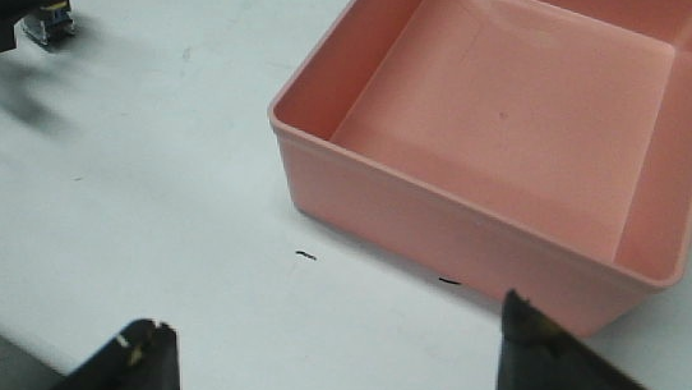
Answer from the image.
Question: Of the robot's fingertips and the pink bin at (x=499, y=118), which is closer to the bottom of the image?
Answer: the robot's fingertips

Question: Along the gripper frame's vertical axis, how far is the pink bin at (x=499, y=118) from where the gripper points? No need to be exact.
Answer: 0.05 m down

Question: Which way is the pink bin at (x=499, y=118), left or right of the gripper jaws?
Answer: right

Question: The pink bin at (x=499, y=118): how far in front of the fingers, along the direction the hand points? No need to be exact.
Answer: roughly 0.39 m

